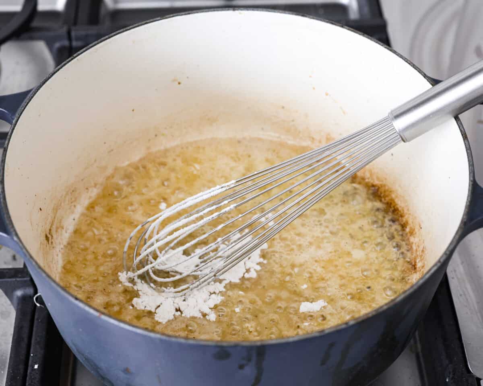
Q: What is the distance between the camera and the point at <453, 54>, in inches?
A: Approximately 24.7 in
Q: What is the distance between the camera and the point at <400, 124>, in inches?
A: Approximately 18.0 in
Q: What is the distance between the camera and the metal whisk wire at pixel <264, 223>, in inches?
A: Approximately 18.2 in
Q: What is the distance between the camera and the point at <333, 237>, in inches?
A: Approximately 20.9 in
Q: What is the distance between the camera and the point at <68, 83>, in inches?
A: Approximately 20.1 in
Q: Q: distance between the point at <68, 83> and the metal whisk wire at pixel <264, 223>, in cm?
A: Approximately 14.8 cm
